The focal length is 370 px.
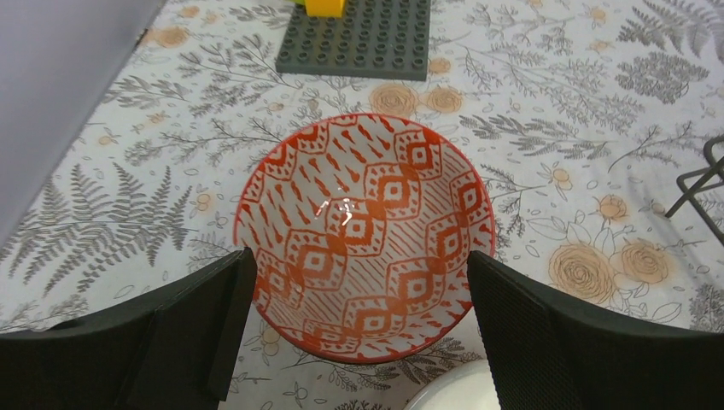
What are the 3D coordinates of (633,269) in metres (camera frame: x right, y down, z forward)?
(0.166, 0.037, 0.224)

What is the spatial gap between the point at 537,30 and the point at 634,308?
25.0cm

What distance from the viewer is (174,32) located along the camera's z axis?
0.345m

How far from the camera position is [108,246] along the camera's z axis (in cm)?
24.4

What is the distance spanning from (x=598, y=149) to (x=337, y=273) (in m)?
0.214

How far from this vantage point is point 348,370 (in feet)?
0.667

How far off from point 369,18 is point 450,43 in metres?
0.077

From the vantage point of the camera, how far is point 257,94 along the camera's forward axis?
0.304 m

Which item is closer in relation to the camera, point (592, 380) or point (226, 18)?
point (592, 380)

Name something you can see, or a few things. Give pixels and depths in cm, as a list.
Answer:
- red-patterned bowl (363, 235): 21.1 cm
- dark studded plate (358, 38): 31.9 cm

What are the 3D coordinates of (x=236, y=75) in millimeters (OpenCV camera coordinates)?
(-110, -115, 316)

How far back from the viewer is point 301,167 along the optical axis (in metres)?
0.194

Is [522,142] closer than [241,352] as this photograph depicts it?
No

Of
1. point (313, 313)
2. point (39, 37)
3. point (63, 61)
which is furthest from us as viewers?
point (63, 61)

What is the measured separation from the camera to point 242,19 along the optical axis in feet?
1.151

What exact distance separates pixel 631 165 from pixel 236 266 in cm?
27.5

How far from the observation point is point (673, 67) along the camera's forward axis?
11.90 inches

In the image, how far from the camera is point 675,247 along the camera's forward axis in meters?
0.230
